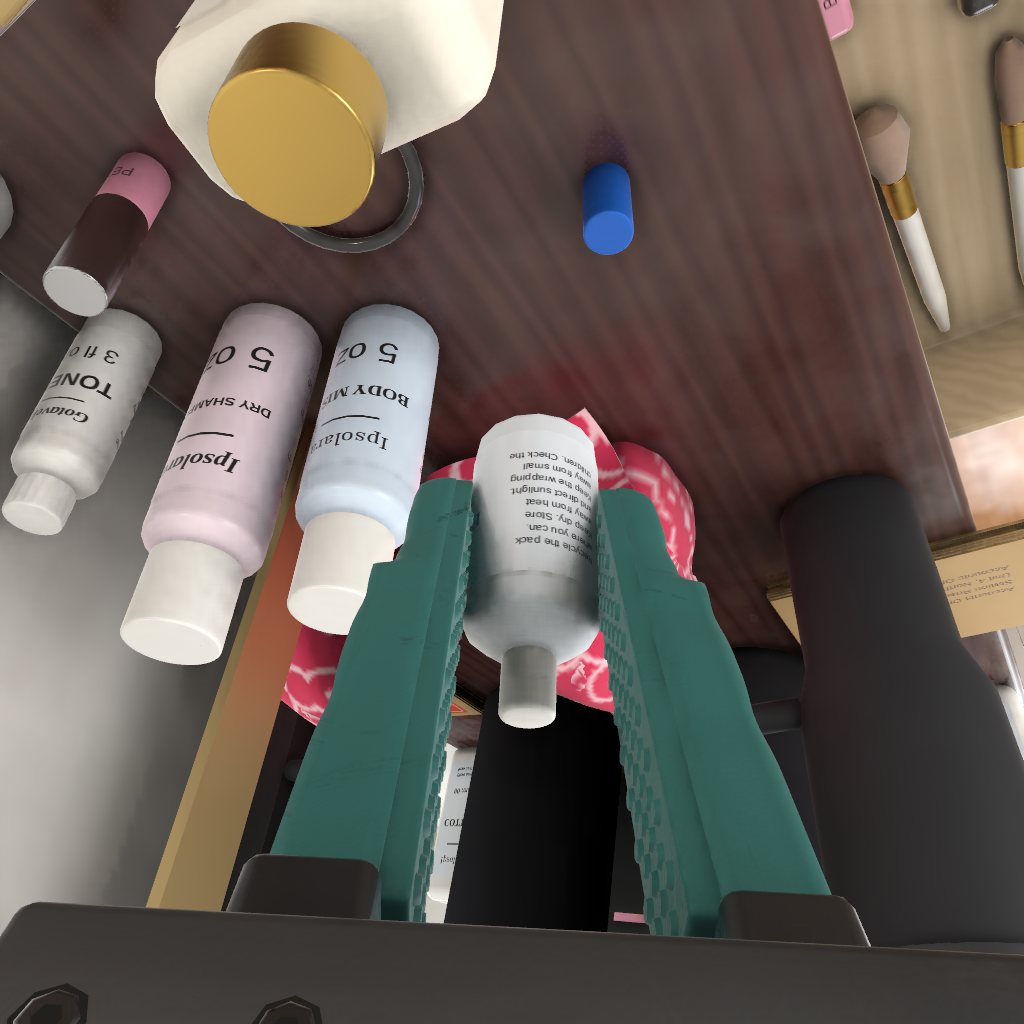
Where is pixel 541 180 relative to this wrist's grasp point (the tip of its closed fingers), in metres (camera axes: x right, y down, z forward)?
(0.007, -0.135, 0.155)

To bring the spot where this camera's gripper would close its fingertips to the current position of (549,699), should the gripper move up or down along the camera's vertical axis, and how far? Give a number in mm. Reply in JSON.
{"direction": "down", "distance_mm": 30}

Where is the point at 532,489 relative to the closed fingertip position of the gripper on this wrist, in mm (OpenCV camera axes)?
(-1, -6, -15)

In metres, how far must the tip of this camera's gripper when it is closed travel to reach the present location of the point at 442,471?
0.27

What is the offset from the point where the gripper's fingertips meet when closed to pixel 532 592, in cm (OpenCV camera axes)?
(-0.1, 1.2, -2.8)

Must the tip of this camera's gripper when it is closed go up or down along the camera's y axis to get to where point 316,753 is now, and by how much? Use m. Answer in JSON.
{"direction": "down", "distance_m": 0.025}

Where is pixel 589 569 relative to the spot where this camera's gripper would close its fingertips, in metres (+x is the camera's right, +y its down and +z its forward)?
(0.010, 0.009, -0.020)

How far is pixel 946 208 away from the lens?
0.46 metres

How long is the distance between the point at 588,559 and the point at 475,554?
0.069 ft

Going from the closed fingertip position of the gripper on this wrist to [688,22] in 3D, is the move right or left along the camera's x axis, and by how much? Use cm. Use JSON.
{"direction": "right", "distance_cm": 5.6}

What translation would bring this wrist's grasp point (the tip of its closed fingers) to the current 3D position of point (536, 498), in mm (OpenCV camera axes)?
(0, -4, -16)

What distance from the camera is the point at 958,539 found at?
0.50 metres

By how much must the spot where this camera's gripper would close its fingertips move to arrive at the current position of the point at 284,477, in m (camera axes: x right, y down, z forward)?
(-0.102, -0.016, 0.176)

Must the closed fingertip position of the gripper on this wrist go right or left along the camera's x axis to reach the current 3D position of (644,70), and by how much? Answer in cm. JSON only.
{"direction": "right", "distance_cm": 4.3}

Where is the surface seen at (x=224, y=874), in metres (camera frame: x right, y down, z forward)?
(-0.116, 0.146, 0.324)

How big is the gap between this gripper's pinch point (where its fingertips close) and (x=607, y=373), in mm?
250

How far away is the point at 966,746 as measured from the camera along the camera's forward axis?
0.35 metres

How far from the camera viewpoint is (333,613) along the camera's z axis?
302mm

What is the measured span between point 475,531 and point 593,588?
25mm

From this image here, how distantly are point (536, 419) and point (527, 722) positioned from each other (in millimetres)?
61
